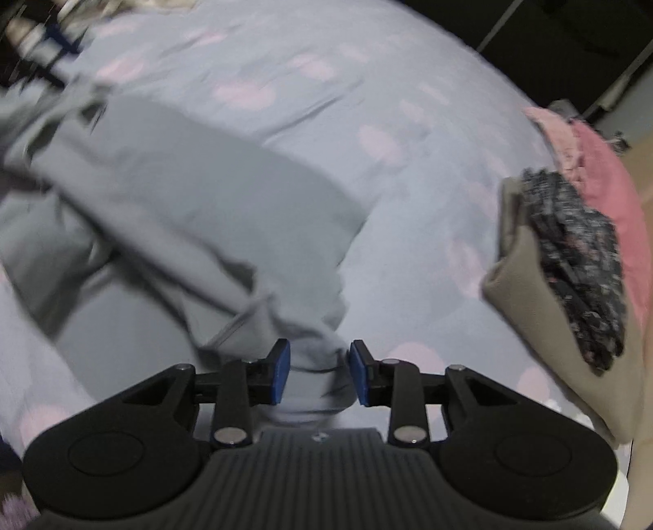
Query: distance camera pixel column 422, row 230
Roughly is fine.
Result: 30 cm
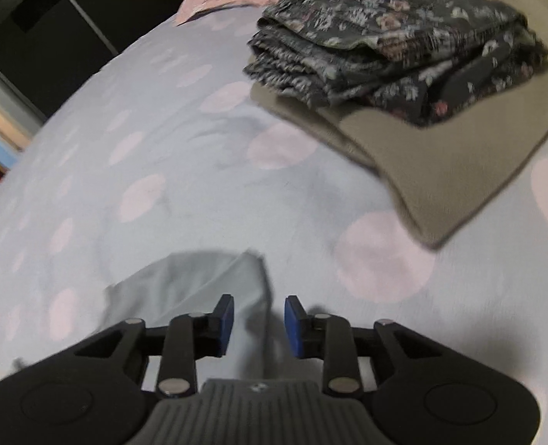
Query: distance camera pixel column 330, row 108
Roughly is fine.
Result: 20 cm
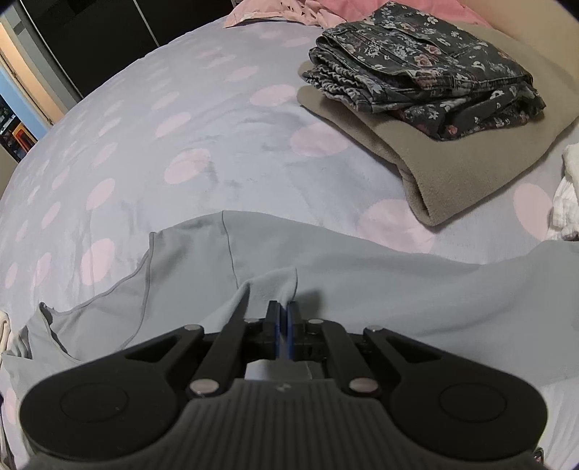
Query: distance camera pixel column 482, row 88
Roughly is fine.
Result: 18 cm
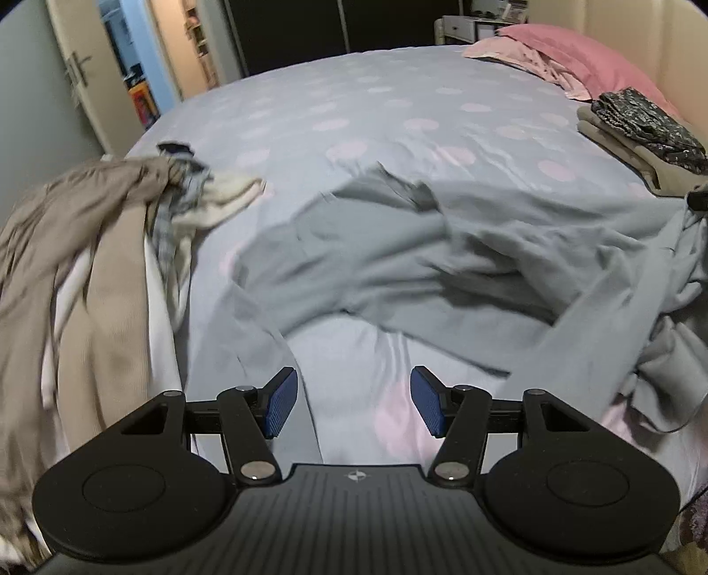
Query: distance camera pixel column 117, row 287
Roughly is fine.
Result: 25 cm
